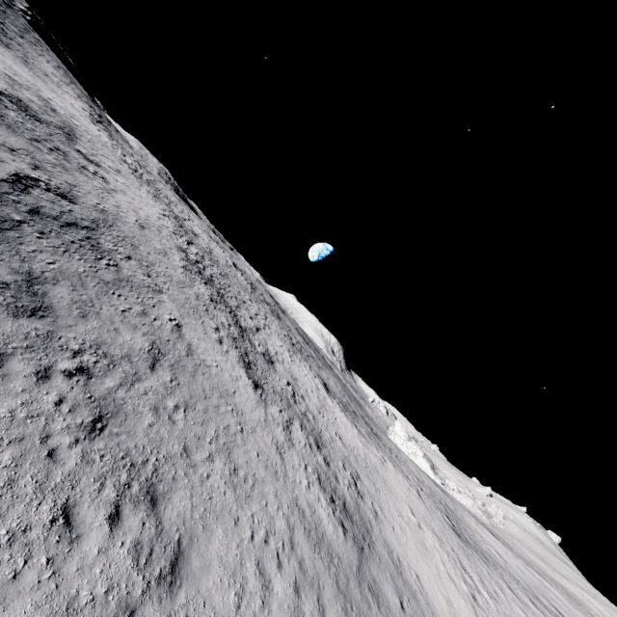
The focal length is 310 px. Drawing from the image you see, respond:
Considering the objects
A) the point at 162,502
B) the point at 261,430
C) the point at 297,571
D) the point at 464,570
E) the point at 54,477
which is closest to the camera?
the point at 54,477

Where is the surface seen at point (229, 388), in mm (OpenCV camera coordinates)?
(-4163, 4265, 16344)

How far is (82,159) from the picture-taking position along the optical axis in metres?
25.0

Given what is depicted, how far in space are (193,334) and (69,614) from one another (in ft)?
42.8

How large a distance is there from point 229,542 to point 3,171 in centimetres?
1756

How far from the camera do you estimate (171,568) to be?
24.0ft

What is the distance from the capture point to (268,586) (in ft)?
30.0

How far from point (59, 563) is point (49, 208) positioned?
14886 millimetres

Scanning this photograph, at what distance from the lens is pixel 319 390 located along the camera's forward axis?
1355 inches

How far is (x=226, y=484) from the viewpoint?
1084cm

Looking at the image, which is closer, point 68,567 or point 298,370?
point 68,567

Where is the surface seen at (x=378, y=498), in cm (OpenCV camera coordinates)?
(489, 1333, 2159)

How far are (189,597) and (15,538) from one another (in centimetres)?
395

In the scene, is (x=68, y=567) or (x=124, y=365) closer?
(x=68, y=567)

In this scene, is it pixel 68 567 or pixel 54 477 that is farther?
pixel 54 477

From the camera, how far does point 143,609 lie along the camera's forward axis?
20.7 feet

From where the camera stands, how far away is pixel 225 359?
18719mm

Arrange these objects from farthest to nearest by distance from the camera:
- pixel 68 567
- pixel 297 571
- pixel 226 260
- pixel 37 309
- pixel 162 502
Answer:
pixel 226 260
pixel 297 571
pixel 37 309
pixel 162 502
pixel 68 567

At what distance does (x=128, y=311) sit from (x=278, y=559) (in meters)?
11.3

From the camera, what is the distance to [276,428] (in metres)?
17.3

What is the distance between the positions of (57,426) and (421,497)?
3372 cm

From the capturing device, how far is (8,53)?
35.8 meters

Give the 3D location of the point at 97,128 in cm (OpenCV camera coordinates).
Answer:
(-3380, -2885, 4950)
